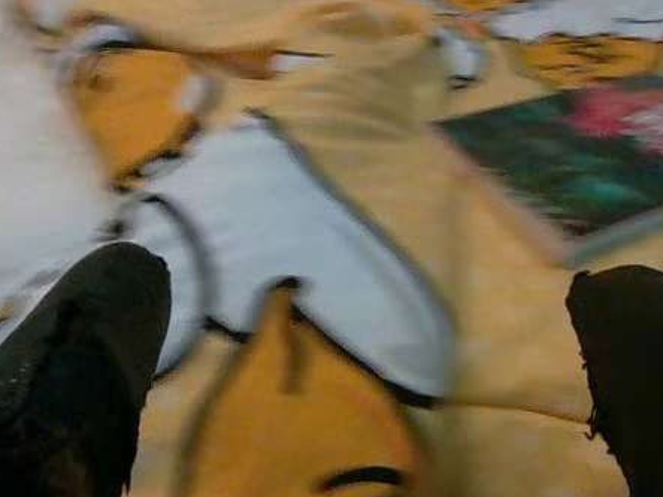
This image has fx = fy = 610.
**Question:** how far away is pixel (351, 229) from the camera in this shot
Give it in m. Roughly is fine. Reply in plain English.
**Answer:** Measured from the camera, pixel (351, 229) is 0.29 m away.

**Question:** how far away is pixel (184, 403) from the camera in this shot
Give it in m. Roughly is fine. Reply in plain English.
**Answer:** Measured from the camera, pixel (184, 403) is 0.25 m away.

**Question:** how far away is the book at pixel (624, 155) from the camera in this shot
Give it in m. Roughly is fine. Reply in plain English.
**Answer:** Measured from the camera, the book at pixel (624, 155) is 0.37 m away.

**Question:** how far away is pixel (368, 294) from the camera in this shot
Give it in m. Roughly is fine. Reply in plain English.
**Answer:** Measured from the camera, pixel (368, 294) is 0.27 m away.

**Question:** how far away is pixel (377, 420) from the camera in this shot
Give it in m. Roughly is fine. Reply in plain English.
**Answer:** Measured from the camera, pixel (377, 420) is 0.24 m away.

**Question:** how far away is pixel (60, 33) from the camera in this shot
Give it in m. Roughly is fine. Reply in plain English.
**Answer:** Measured from the camera, pixel (60, 33) is 0.51 m away.

